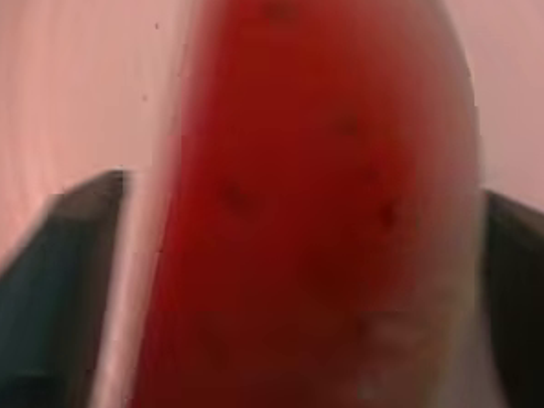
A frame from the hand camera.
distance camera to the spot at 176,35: 0.171 metres
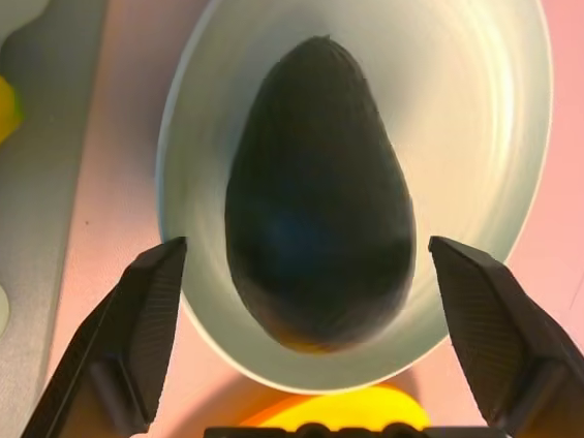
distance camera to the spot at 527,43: 0.193 metres
